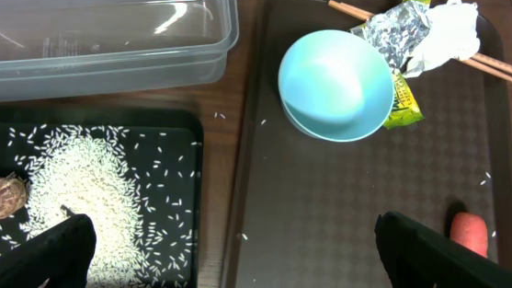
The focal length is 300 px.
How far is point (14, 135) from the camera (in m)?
0.319
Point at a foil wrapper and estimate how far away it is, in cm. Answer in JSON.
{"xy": [396, 29], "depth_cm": 32.5}
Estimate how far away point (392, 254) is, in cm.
8.7
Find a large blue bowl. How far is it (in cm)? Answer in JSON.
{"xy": [335, 74], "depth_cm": 34.7}
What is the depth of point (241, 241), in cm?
30.3
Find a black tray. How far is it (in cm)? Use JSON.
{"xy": [317, 186], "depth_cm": 32.1}
